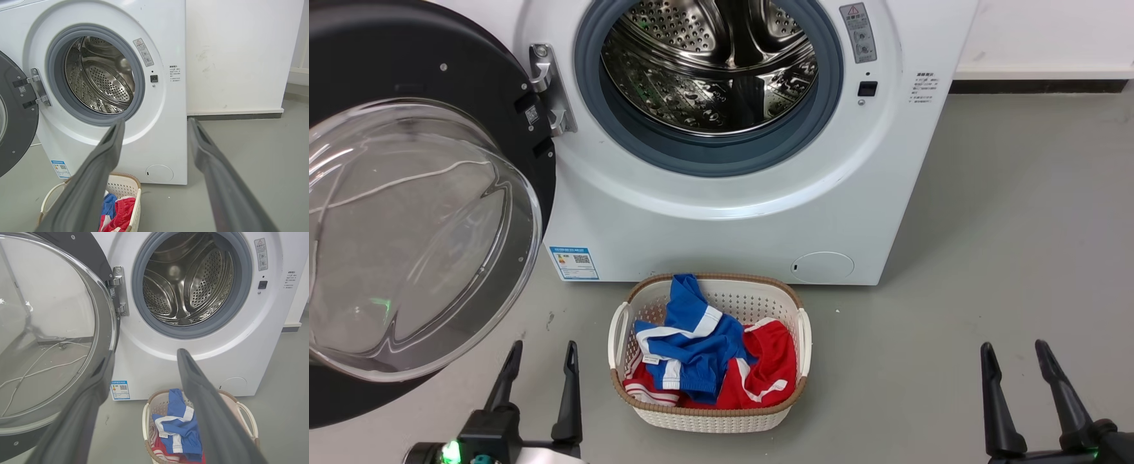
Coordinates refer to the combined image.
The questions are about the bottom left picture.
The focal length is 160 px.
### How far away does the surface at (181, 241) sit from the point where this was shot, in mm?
686 mm

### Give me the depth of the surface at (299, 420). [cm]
59.3 cm

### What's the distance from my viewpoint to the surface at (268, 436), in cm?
55.6 cm

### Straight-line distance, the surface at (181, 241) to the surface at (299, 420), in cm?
88.0 cm

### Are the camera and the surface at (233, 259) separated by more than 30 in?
no

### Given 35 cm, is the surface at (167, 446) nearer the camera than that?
no

